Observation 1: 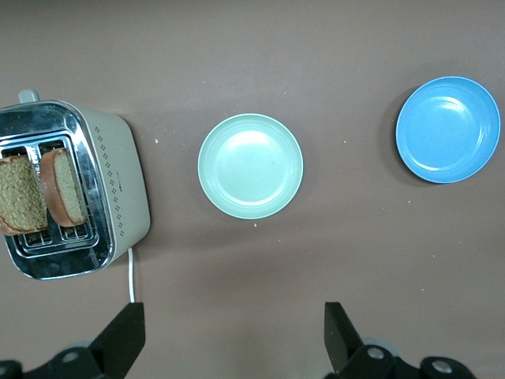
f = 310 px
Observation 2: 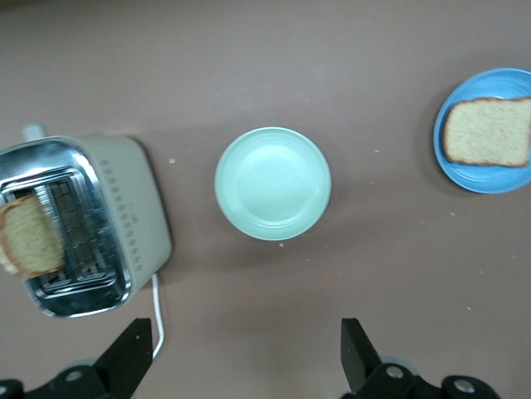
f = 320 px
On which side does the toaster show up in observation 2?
left
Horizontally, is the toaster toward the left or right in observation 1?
left
